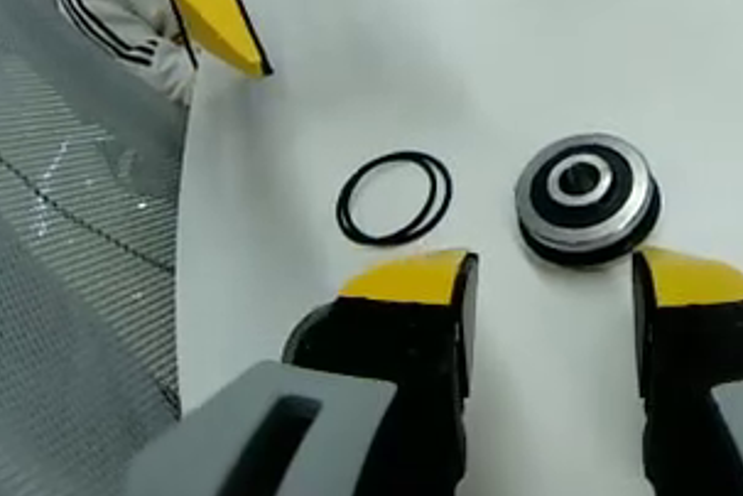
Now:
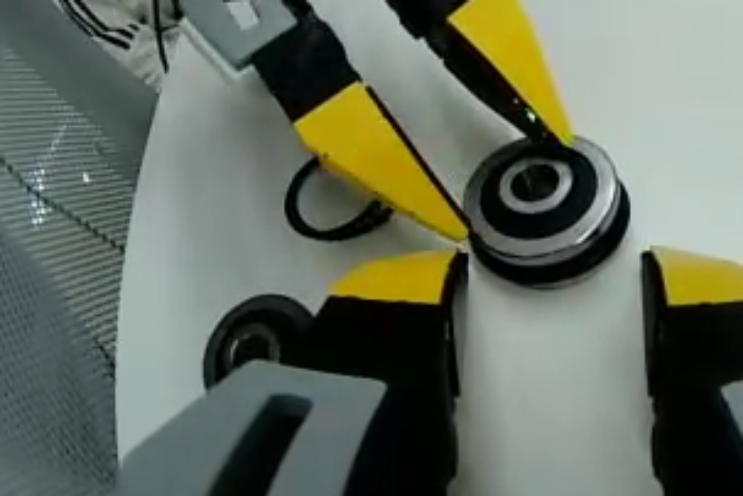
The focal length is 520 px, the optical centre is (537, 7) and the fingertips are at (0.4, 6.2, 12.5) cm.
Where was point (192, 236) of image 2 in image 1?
[249, 249]
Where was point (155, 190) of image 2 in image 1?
[204, 203]
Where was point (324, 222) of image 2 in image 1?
[378, 229]
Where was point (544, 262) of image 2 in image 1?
[588, 248]
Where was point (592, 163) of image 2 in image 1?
[627, 160]
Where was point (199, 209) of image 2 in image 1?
[253, 222]
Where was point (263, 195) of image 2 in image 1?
[315, 205]
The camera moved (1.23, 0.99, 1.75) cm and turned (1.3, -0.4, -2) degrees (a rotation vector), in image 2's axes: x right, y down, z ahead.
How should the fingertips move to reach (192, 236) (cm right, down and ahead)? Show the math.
Match in image 1: (249, 249)
Lens distortion: too large to triangulate
Depth ≈ 15.6 cm
Right of the camera ≈ -13.5 cm
Down from the camera ≈ 9.0 cm
Offset = (right, down, depth) - fingertips = (-13.5, 9.0, 15.6) - (0.4, 6.2, 12.5) = (-13.9, 2.8, 3.1) cm
If I closed now, would that point be between the fingertips? no
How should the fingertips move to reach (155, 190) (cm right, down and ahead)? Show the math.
Match in image 1: (204, 203)
Lens distortion: too large to triangulate
Depth ≈ 18.3 cm
Right of the camera ≈ -17.8 cm
Down from the camera ≈ 8.5 cm
Offset = (right, down, depth) - fingertips = (-17.8, 8.5, 18.3) - (0.4, 6.2, 12.5) = (-18.2, 2.3, 5.8) cm
If I closed now, would that point be between the fingertips? no
